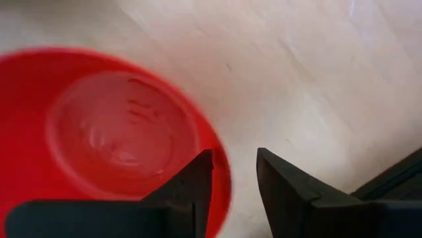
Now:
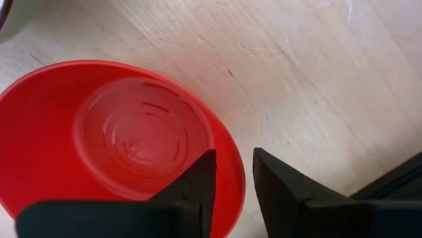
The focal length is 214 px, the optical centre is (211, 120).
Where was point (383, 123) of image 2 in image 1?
[383, 120]
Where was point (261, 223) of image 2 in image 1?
[259, 224]
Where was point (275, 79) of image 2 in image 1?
[276, 73]
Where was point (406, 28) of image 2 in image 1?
[408, 23]
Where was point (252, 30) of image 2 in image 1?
[253, 22]
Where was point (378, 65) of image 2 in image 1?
[379, 60]
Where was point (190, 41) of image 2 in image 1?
[188, 32]
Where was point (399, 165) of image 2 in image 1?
[397, 163]
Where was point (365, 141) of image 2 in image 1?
[365, 138]
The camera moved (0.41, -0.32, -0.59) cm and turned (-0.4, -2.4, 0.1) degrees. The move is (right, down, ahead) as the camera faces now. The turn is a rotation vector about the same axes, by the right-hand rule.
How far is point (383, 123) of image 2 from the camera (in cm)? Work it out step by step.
Same point in image 1: (383, 120)
Lens distortion: small
Corrected for the turn = (383, 120) rotated by (0.4, 2.4, -0.1) degrees = (398, 118)
Parallax in x = 398 - 383 = 15 px
Pixels from centre = 398 - 211 = 187 px
Depth = (focal length × move right - pixels from centre × move ahead) / parallax = (214 × 0.41 - 187 × (-0.59)) / 15 = (87.74 - (-110.33)) / 15 = 198.07 / 15 = 13.2 cm
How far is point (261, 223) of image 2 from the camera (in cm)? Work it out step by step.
Same point in image 1: (259, 224)
Lens distortion: small
Corrected for the turn = (259, 224) rotated by (0.4, 2.4, -0.1) degrees = (269, 223)
Parallax in x = 269 - 261 = 8 px, too small to triangulate
Depth by eye ≈ 16.9 cm
